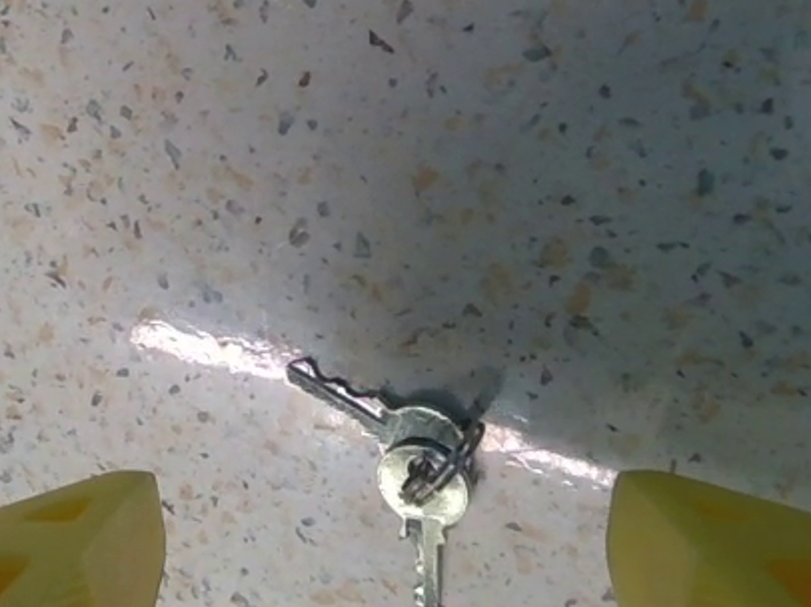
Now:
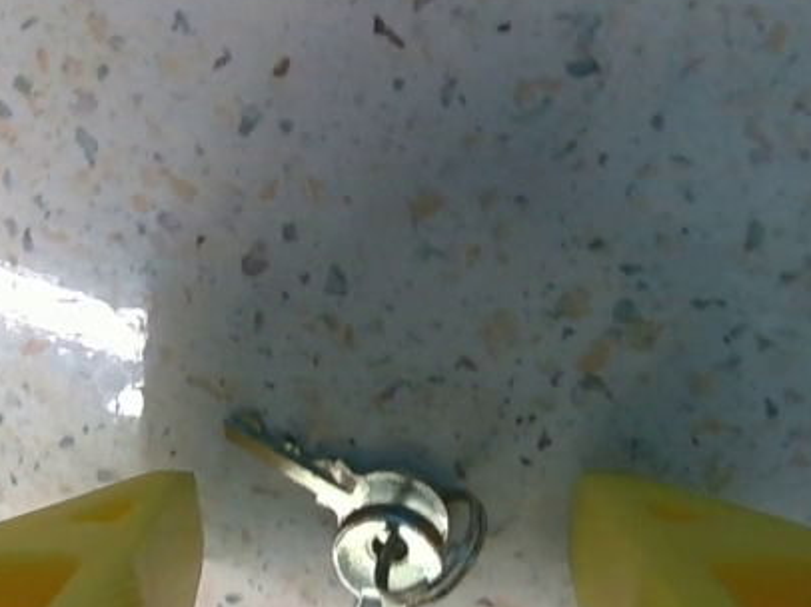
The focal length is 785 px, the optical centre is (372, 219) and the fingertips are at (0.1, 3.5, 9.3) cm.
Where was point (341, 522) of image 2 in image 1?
[383, 453]
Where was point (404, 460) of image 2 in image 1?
[430, 396]
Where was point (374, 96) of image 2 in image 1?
[375, 94]
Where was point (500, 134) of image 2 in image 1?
[476, 115]
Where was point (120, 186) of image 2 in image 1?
[198, 183]
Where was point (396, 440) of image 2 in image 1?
[422, 379]
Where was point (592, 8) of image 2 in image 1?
[538, 4]
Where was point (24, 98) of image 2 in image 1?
[128, 122]
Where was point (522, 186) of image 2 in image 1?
[499, 156]
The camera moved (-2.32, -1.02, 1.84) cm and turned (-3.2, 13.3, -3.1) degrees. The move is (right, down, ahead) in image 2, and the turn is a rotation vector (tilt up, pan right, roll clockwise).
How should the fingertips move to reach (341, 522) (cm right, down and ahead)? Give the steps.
Same point in image 1: (383, 453)
Lens distortion: small
Without the rotation = (383, 453) rotated by (3.2, -13.3, 3.1) degrees = (187, 406)
Shift in x = 187 − 341 = -154 px
Pixels from centre = 187 − 372 = -185 px
Depth = (focal length × move right − pixels from centre × move ahead) / shift = (785 × (-2.32) − (-185) × 1.84) / (-154) = (-1821.2 − (-340.4)) / (-154) = -1480.8 / (-154) = 9.6 cm
Right of the camera = (x − centre x) × depth / focal length = (341 − 372) × 9.6 / 785 = -0.4 cm
Down from the camera = (y − centre y) × depth / focal length = (522 − 219) × 9.6 / 785 = 3.7 cm
Offset = (right, down, depth) − fingertips = (-0.4, 3.7, 9.6) − (0.1, 3.5, 9.3) = (-0.5, 0.2, 0.3) cm
Is that point where the fingertips would close? yes
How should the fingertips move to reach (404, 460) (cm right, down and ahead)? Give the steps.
Same point in image 1: (430, 396)
Lens distortion: small
Without the rotation = (430, 396) rotated by (3.2, -13.3, 3.1) degrees = (238, 350)
Shift in x = 238 − 404 = -166 px
Pixels from centre = 238 − 372 = -134 px
Depth = (focal length × move right − pixels from centre × move ahead) / shift = (785 × (-2.32) − (-134) × 1.84) / (-166) = (-1821.2 − (-246.56)) / (-166) = -1574.64 / (-166) = 9.5 cm
Right of the camera = (x − centre x) × depth / focal length = (404 − 372) × 9.5 / 785 = 0.4 cm
Down from the camera = (y − centre y) × depth / focal length = (460 − 219) × 9.5 / 785 = 2.9 cm
Offset = (right, down, depth) − fingertips = (0.4, 2.9, 9.5) − (0.1, 3.5, 9.3) = (0.3, -0.6, 0.2) cm
Is that point where the fingertips would close? yes
